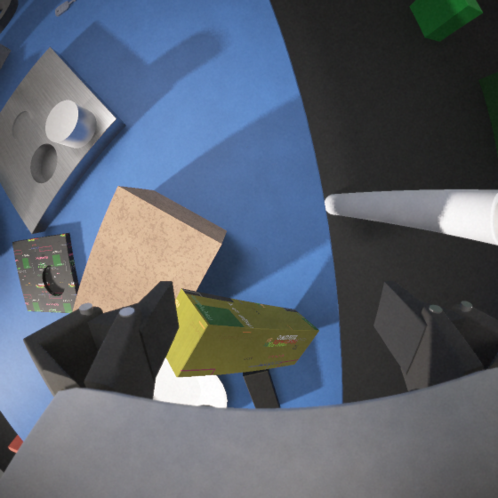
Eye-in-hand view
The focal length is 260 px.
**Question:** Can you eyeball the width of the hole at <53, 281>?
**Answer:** 42 mm

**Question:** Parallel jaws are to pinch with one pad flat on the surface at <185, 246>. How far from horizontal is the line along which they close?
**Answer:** 90°

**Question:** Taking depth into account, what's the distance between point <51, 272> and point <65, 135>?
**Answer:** 181 mm

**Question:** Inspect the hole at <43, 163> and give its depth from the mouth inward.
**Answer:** 22 mm

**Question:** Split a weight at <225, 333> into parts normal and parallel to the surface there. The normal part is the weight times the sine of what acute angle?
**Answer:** 52°

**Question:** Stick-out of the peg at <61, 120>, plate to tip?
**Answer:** 36 mm

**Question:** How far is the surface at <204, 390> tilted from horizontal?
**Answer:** 26°

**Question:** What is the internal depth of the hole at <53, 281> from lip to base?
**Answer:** 7 mm

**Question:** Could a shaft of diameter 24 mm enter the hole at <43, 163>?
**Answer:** Yes

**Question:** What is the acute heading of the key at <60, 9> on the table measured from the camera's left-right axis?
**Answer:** 24°

